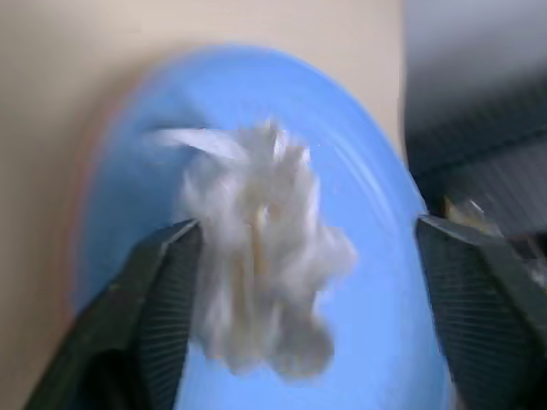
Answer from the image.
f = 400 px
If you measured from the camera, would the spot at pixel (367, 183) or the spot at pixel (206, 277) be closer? The spot at pixel (206, 277)
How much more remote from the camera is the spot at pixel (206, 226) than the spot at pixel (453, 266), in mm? Around 20 millimeters
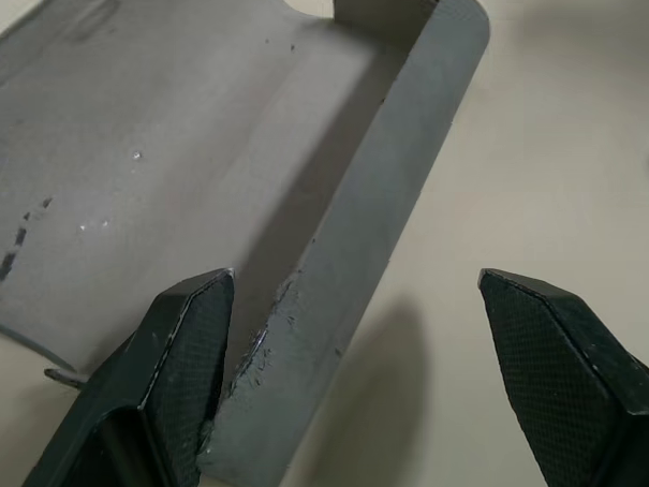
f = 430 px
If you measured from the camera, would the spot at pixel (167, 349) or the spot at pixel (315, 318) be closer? The spot at pixel (167, 349)
